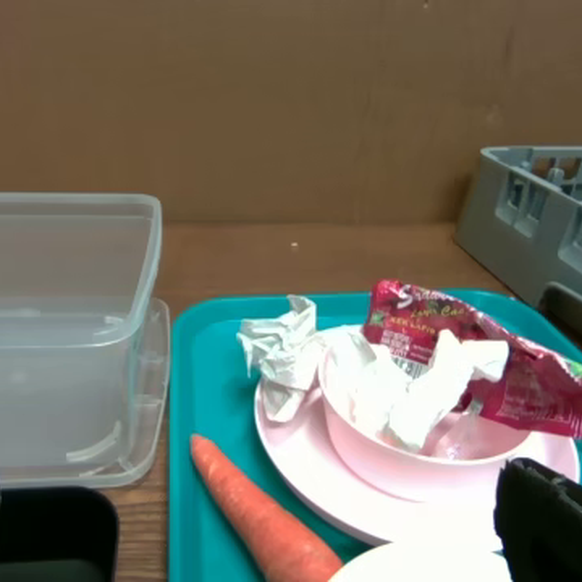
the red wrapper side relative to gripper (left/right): right
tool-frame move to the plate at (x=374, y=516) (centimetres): right 6.2, down 13.8 and forward 11.0
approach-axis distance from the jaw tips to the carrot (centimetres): 8.3
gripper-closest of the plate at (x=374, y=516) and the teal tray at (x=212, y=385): plate
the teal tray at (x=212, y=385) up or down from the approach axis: down
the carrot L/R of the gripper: right
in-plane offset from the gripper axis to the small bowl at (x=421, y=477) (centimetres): right 8.3 and down 11.8
